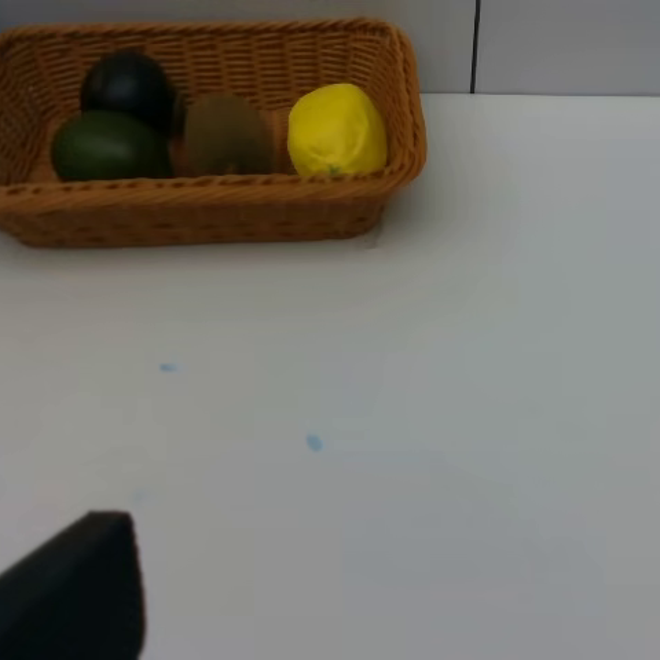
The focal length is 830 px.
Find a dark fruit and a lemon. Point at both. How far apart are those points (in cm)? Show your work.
Dark fruit: at (98, 145), depth ≈ 46.7 cm
Lemon: at (337, 136), depth ≈ 46.1 cm
Gap in the image plane ≈ 13.4 cm
Depth gap = 46.7 - 46.1 = 0.6 cm
Straight-line distance = √(gap in the image plane² + depth gap²) = √(13.4² + 0.6²) = 13.4 cm
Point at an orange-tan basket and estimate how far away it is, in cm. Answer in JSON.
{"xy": [267, 62], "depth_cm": 54.7}
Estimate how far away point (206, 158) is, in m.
0.47
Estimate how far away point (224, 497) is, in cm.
38.0
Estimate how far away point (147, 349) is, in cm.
43.7
